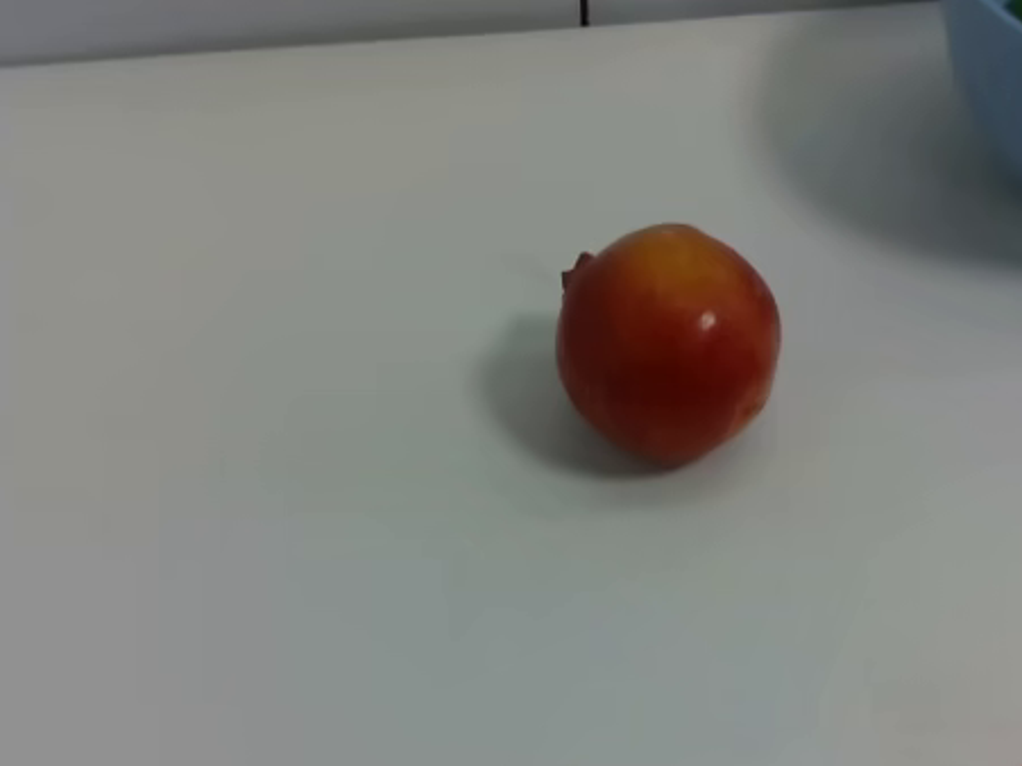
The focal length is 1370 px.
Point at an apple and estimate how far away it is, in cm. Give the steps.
Position in the image: (669, 345)
Opposite edges: (617, 240), (719, 445)
Size in pixels = √((719 - 617)² + (445 - 240)²) = 229 px
True size ≈ 7.4 cm
Distance = focal length × true size / size in pixels = 1370 × 7.4 / 229 = 44.3 cm
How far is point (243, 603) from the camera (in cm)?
42.7
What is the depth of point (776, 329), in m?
0.450
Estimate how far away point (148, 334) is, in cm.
50.9
